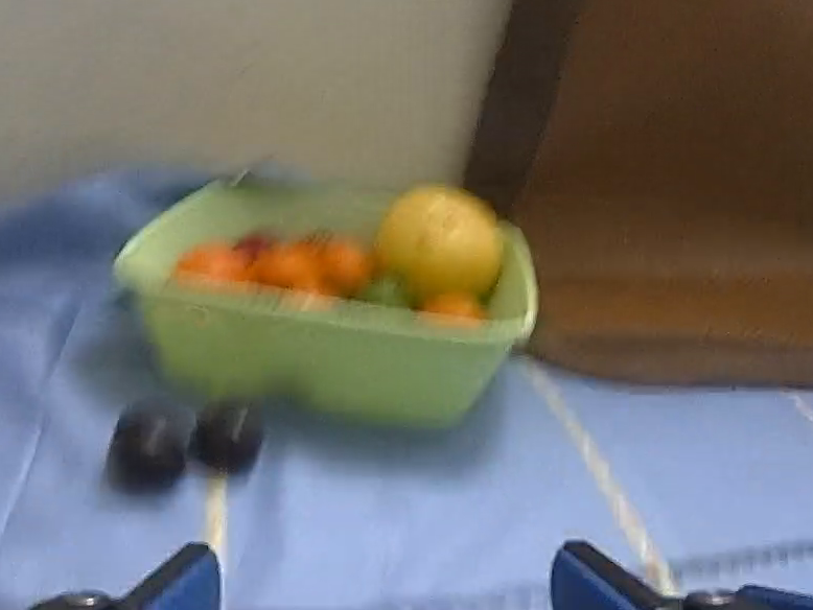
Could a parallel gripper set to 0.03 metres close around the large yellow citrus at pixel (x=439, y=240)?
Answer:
no
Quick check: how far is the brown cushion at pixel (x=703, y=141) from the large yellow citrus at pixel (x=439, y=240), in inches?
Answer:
I get 8.5 inches.
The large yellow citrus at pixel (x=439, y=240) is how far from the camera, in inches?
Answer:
The depth is 14.4 inches.
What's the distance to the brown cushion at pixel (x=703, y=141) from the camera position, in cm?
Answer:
45.7 centimetres.
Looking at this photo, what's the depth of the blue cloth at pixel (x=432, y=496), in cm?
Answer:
That's 28.2 centimetres.
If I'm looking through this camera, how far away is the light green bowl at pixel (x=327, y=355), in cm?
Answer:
Looks like 29.9 centimetres.
